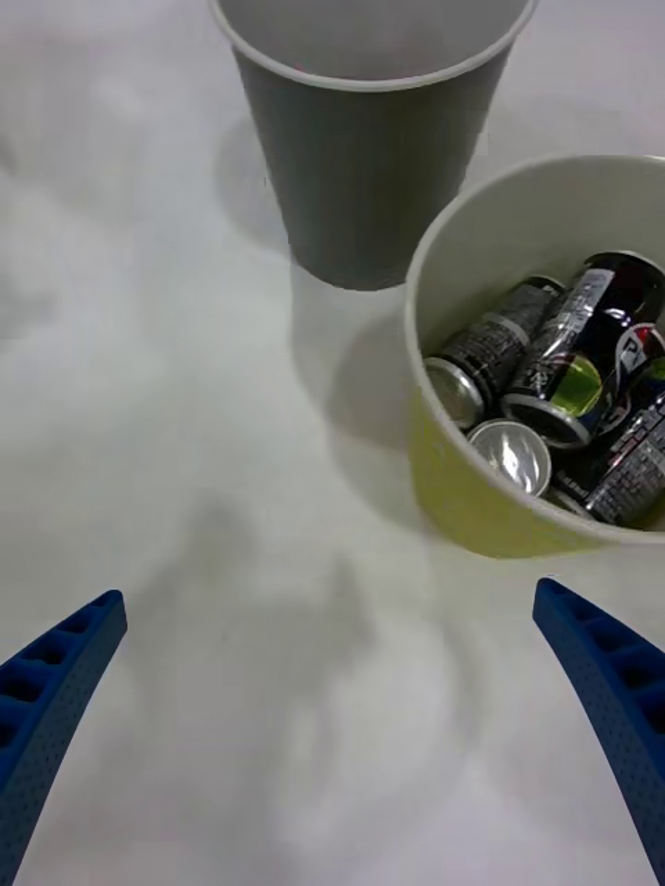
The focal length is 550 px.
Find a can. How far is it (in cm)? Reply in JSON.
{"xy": [608, 321], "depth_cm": 29.9}
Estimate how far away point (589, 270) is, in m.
0.316
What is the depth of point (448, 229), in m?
0.277
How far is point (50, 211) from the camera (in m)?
0.569
